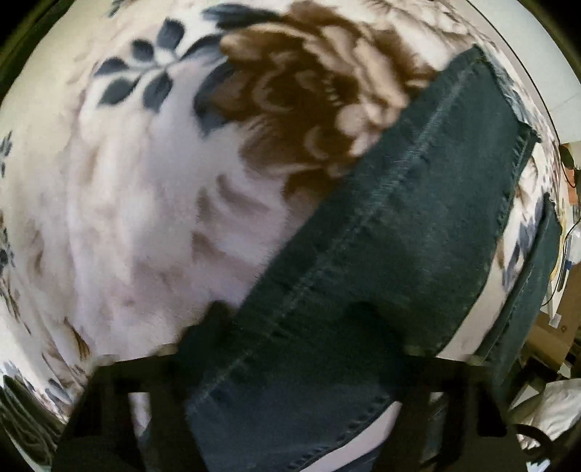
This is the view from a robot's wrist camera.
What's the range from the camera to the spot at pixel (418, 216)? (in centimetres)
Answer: 6.2 cm, roughly.
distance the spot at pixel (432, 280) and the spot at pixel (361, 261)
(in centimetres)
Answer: Roughly 2.7 cm in a straight line.
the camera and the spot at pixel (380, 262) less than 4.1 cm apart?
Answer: No.
